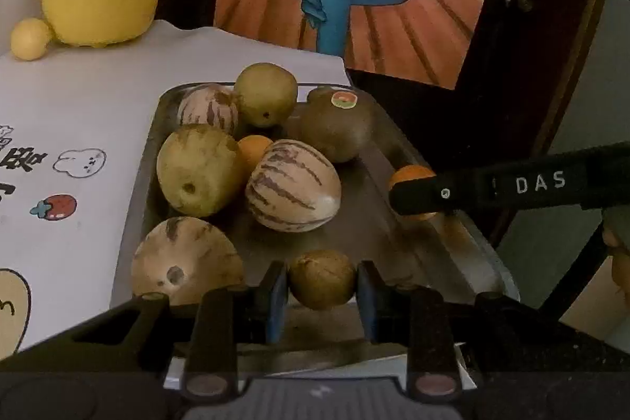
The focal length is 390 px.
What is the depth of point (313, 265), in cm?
15.3
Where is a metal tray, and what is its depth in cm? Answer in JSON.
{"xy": [381, 228], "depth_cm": 24.2}
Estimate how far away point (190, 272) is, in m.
0.141
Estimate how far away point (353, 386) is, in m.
0.058
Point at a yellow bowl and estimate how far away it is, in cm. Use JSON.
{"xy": [100, 10], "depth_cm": 40.1}
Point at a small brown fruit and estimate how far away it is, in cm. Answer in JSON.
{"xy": [322, 278], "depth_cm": 15.0}
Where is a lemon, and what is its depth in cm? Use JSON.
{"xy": [30, 39], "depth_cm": 36.1}
